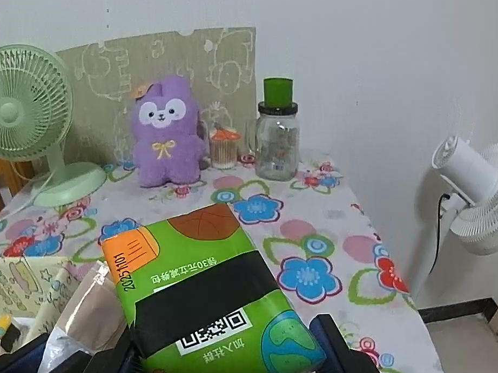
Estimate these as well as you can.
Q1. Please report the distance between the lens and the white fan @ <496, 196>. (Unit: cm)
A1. Somewhere near 55.2 centimetres.

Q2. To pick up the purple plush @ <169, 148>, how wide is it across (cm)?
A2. About 12.4 centimetres, judging by the image.

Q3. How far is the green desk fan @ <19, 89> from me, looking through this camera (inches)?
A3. It's 16.6 inches away.

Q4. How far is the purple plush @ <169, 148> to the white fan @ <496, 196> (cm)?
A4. About 69.8 centimetres.

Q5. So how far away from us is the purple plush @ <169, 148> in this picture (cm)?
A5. It's about 59.3 centimetres away.

